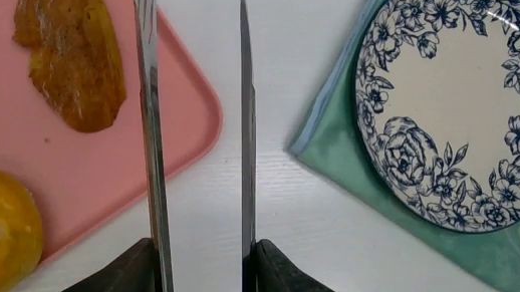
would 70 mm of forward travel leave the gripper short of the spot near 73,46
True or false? true
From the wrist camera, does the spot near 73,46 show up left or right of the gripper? left
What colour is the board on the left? Pink
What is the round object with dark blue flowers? It looks like a plate with a floral border.
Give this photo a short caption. Gripper above a table with a floral plate and food-like items
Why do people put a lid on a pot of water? A lid traps heat so the water boils sooner.
